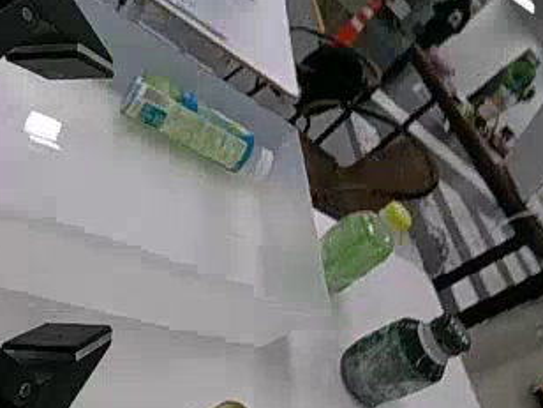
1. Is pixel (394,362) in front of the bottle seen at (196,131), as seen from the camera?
Yes.
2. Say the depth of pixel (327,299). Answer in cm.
31.8 cm.
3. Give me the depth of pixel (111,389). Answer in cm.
26.5 cm.
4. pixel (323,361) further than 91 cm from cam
No.
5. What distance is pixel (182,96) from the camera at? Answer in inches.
16.6 in.
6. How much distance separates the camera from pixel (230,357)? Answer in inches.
13.2 in.
